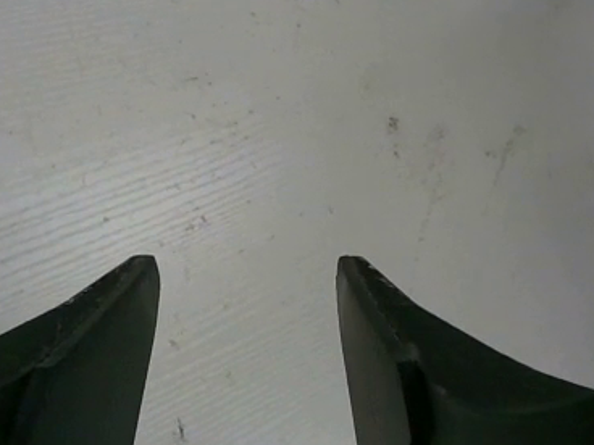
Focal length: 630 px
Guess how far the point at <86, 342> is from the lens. 9.8 centimeters
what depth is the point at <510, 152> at 39.1 centimeters
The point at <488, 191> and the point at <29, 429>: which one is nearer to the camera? the point at <29, 429>
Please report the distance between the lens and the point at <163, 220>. 27.5 centimeters
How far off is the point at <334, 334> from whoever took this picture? 29.9 centimeters
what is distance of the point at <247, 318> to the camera 28.1 centimeters
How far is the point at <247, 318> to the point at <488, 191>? 17.3 centimeters
